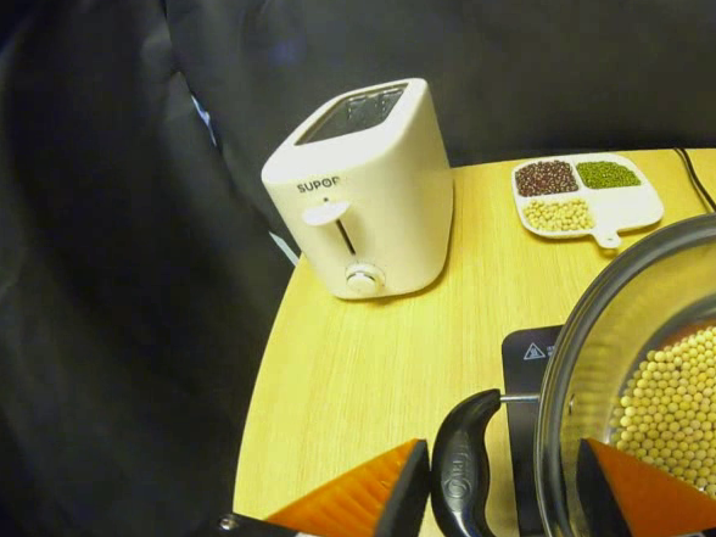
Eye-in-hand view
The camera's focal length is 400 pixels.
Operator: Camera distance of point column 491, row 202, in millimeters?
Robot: 414 mm.
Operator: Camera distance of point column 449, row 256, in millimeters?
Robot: 378 mm.
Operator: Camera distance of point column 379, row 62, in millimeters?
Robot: 412 mm.
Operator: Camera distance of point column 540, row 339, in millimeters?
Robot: 225 mm.
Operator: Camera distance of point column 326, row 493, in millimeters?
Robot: 106 mm.
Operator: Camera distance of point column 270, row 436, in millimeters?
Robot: 300 mm.
